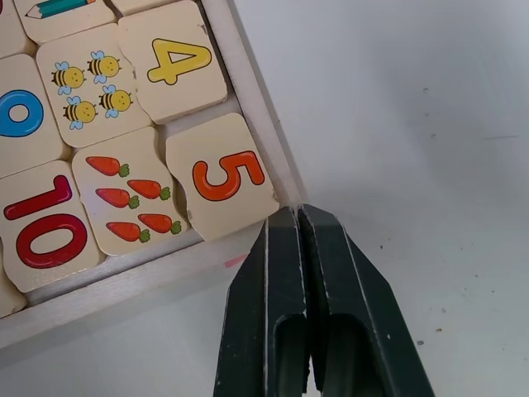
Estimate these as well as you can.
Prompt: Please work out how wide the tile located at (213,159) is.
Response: 1.0 inches

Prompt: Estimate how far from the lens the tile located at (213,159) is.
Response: 4.1 inches

